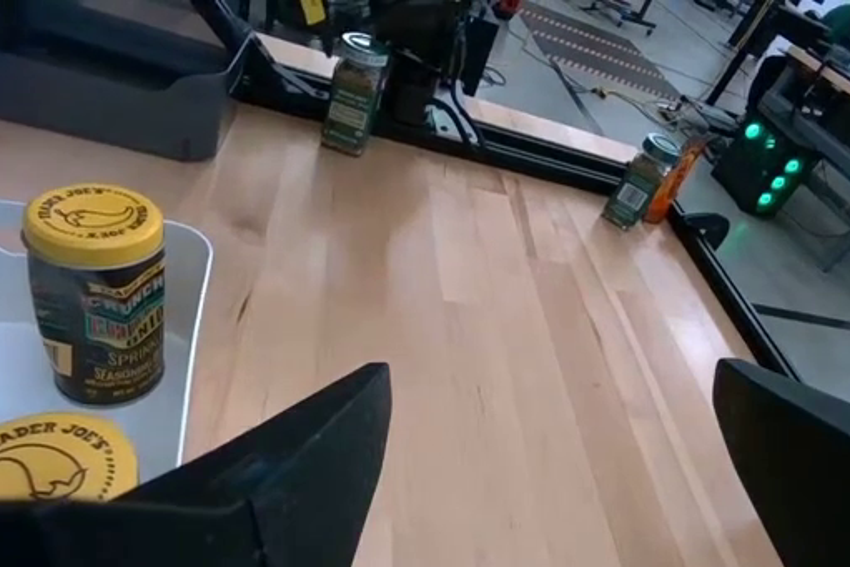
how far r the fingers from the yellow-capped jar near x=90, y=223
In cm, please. 22.1
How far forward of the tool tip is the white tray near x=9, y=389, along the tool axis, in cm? 14.1
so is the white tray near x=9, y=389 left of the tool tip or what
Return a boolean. true
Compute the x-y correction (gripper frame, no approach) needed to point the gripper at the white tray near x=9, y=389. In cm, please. left: 25.5 and down: 8.3
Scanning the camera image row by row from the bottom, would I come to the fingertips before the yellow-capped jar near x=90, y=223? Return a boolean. true
